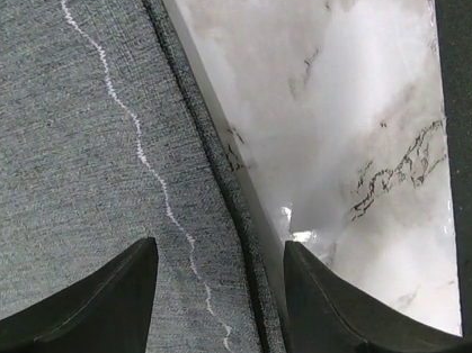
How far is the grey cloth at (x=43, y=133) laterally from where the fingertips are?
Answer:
6.2 cm to the left
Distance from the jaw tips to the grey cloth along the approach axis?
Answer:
3.7 cm
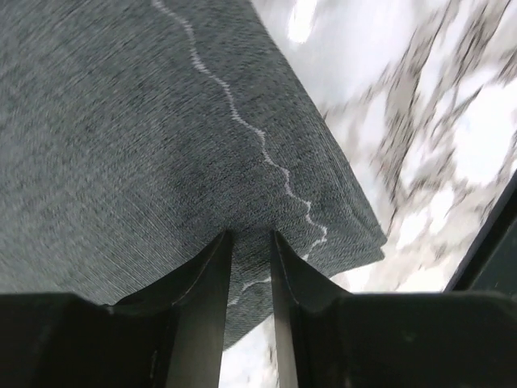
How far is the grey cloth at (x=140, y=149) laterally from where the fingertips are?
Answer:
4.1 cm to the left
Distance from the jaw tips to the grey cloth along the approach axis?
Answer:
1.3 cm
